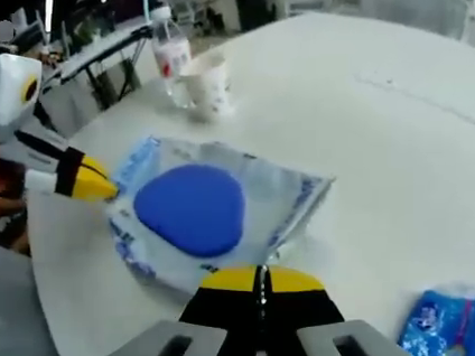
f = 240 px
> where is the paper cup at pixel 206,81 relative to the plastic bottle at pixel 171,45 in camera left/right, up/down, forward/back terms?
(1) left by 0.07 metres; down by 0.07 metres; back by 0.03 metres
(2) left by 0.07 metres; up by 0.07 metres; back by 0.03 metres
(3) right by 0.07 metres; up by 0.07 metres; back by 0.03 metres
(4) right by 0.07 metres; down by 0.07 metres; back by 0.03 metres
(4) right by 0.07 metres; down by 0.07 metres; back by 0.03 metres
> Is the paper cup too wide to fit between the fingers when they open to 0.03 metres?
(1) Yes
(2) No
(1) Yes
